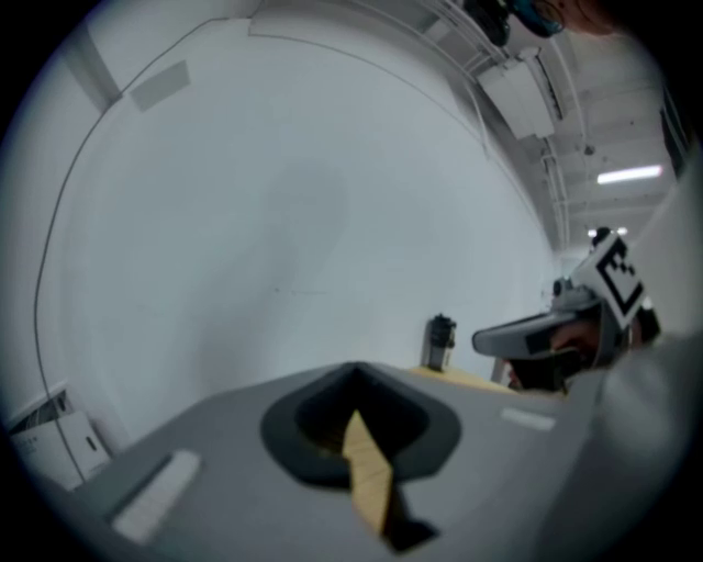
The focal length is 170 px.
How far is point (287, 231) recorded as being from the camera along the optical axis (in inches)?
14.26

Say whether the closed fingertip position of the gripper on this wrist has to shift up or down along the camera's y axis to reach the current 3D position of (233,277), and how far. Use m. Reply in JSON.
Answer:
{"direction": "up", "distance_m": 0.062}

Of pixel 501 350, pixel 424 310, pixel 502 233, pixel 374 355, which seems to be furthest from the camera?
pixel 502 233

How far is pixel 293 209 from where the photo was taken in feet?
1.202

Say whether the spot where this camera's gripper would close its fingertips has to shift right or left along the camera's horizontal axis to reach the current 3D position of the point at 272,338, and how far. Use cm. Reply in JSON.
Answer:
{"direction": "left", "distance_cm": 19.4}

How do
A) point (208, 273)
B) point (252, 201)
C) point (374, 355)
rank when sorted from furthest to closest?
point (374, 355)
point (252, 201)
point (208, 273)

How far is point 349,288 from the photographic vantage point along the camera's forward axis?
0.432 meters

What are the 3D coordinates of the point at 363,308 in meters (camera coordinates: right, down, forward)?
(0.028, 0.077, 0.450)

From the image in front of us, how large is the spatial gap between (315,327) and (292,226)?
0.823 feet

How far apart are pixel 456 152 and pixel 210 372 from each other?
1.316m

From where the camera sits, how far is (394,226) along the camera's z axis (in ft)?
1.609

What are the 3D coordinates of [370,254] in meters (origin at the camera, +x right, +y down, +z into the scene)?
(0.050, -0.076, 0.457)

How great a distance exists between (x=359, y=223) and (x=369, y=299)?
21.2cm

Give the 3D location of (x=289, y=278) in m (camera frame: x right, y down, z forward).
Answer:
(-0.146, -0.007, 0.368)

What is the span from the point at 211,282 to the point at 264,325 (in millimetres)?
151

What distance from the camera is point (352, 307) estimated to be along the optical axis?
43.6 centimetres

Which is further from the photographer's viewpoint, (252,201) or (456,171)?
(456,171)

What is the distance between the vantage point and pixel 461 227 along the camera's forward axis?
643 mm

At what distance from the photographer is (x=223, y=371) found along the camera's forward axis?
299mm

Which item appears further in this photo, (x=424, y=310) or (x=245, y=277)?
(x=424, y=310)

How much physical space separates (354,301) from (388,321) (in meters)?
0.132

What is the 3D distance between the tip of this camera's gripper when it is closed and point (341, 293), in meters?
0.316

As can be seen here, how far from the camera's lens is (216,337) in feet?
0.975

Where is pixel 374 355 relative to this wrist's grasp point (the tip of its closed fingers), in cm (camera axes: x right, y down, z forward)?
(5.5, 16.7, 35.7)

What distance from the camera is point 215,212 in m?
0.290

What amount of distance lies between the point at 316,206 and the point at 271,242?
141mm

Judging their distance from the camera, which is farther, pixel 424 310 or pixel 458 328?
pixel 458 328
